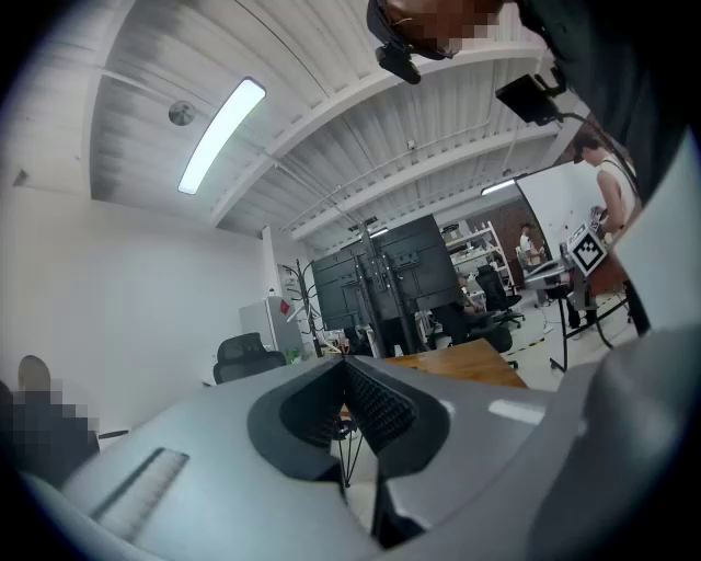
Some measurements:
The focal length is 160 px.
pixel (463, 256) observed depth:
9.8 ft
pixel (286, 235) observed depth:
9.9 ft
pixel (457, 221) observed depth:
11.0 ft
pixel (208, 375) observed depth:
4.4 ft
